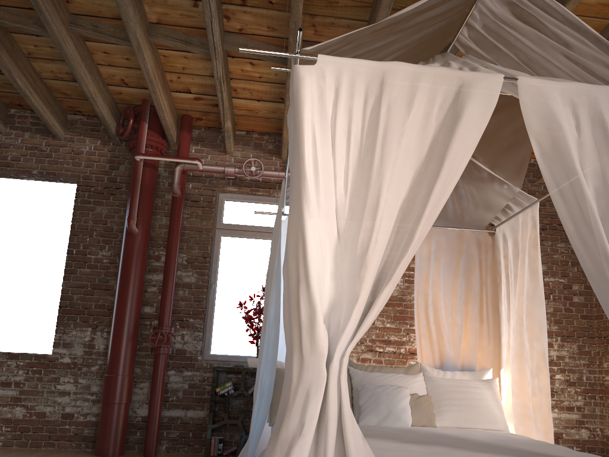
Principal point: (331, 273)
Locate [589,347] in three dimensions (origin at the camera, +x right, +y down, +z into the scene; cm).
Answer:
(283, 80, 574)

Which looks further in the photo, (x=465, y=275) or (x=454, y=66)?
(x=465, y=275)

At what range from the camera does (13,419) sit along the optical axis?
4.95m

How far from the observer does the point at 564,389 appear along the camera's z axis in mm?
5625

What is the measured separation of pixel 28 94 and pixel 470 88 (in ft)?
13.8

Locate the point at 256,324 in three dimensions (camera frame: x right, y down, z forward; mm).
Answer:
(-730, 497, 5148)

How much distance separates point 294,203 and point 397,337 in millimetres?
3717

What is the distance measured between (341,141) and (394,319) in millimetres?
3661

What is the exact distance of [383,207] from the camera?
6.59ft

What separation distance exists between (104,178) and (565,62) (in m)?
4.54

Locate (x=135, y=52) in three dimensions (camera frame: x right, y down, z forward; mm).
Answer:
(-1504, -1699, 4030)

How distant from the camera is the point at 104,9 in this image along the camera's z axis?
3.97 metres

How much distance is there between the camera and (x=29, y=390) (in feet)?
16.5

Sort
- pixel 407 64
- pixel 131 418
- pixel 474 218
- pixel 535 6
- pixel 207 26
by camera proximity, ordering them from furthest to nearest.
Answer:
1. pixel 131 418
2. pixel 474 218
3. pixel 207 26
4. pixel 535 6
5. pixel 407 64

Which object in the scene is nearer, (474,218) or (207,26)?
(207,26)

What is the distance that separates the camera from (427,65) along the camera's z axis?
223 cm

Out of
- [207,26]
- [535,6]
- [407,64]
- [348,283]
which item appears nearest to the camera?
[348,283]

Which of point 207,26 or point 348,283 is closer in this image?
point 348,283

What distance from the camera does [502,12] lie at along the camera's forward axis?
253 cm

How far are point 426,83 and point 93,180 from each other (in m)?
4.37

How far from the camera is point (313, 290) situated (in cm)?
189

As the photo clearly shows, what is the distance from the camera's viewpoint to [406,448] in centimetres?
255

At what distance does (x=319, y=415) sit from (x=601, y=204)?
1441mm
